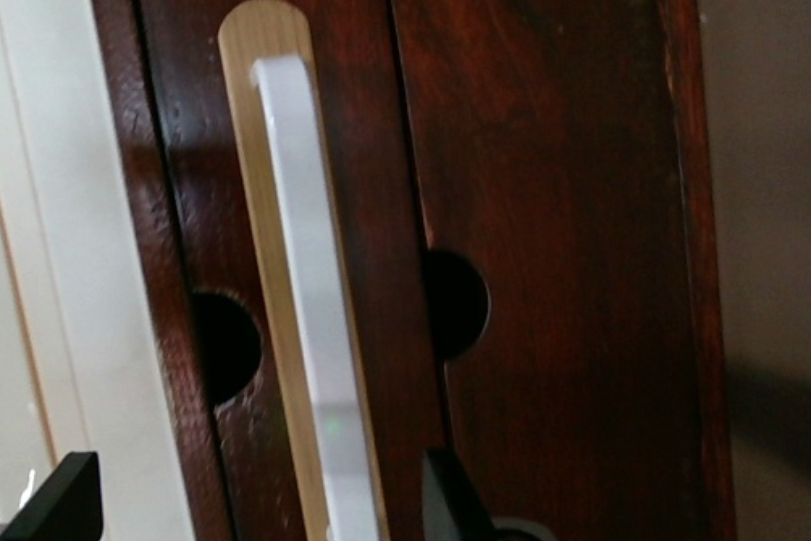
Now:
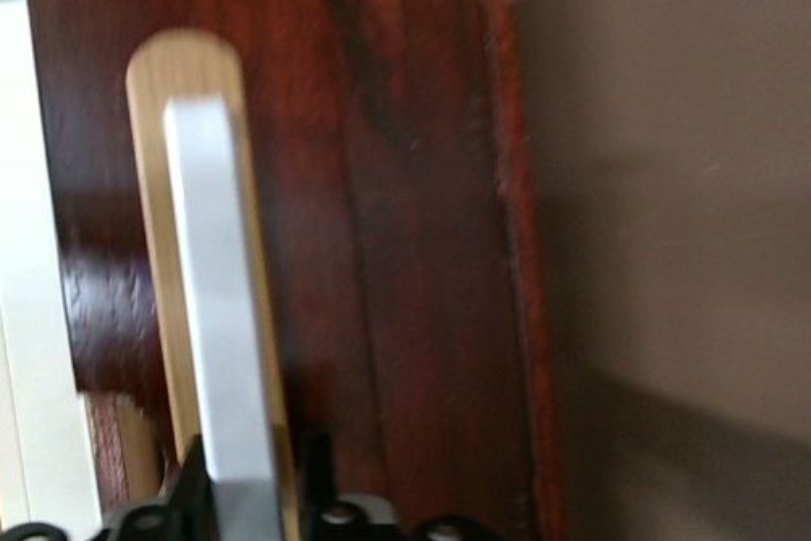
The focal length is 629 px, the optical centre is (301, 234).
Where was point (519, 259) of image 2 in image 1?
[689, 173]
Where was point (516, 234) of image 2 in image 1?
[686, 142]
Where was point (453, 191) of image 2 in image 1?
[608, 88]
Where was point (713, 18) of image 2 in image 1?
out of view
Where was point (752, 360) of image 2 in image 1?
out of view
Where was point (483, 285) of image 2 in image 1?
[644, 207]
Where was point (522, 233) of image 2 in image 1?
[694, 140]
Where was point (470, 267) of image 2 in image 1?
[629, 185]
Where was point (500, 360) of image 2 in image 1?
[661, 301]
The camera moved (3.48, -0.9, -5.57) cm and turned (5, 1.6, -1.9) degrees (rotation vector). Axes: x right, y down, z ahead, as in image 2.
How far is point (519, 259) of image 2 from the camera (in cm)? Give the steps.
In image 1: (689, 173)
Lens distortion: small
Corrected for the turn = (689, 173) rotated by (-5, -1.6, 1.9) degrees = (665, 241)
Parallax in x = 665 - 519 = 146 px
Pixels from centre = 665 - 301 = 364 px
Depth = (focal length * move right - pixels from centre * move ahead) / parallax = (629 * 3.48 - 364 * (-5.57)) / 146 = (2188.92 - (-2027.48)) / 146 = 4216.4 / 146 = 28.9 cm
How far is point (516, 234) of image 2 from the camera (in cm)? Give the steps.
In image 1: (686, 142)
Lens distortion: small
Corrected for the turn = (686, 142) rotated by (-5, -1.6, 1.9) degrees = (661, 211)
Parallax in x = 661 - 516 = 145 px
Pixels from centre = 661 - 301 = 360 px
Depth = (focal length * move right - pixels from centre * move ahead) / parallax = (629 * 3.48 - 360 * (-5.57)) / 145 = (2188.92 - (-2005.2)) / 145 = 4194.12 / 145 = 28.9 cm
